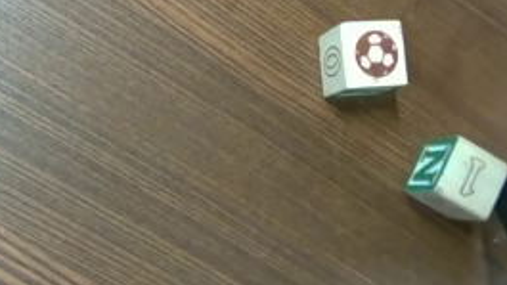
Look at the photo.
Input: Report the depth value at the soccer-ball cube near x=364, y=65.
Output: 27.7 cm.
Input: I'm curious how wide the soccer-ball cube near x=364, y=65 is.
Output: Around 3.6 cm, I'd say.
